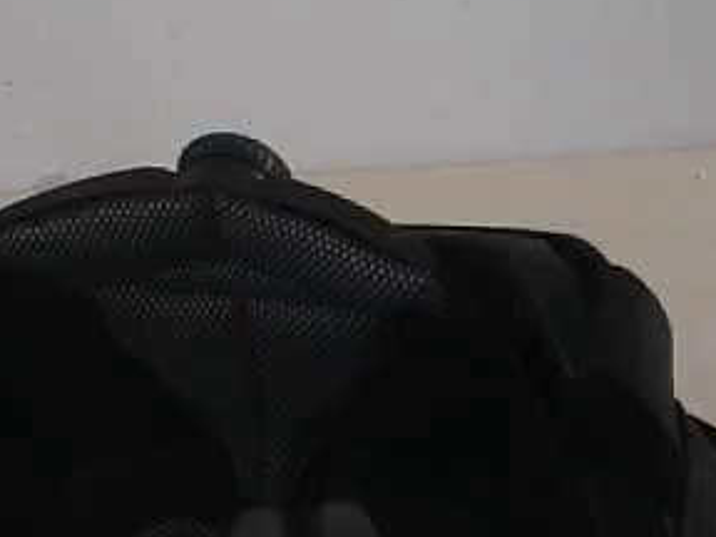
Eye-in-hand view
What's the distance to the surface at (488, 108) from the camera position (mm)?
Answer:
689 mm
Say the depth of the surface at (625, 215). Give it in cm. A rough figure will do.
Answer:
64 cm
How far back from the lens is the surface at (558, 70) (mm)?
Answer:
675 mm
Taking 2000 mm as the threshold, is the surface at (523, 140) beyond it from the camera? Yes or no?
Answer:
No
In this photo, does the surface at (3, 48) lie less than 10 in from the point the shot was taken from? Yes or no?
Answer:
No
